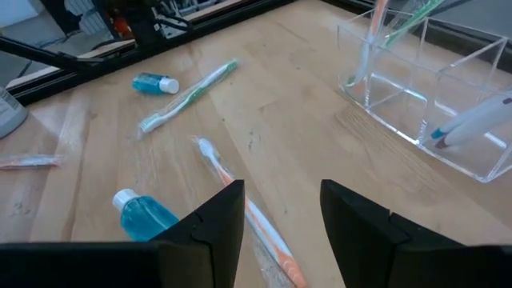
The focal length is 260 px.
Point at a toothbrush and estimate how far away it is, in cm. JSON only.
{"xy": [194, 92], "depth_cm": 38.0}
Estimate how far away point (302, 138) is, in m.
0.279
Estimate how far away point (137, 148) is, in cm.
33.2
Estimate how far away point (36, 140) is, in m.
0.404
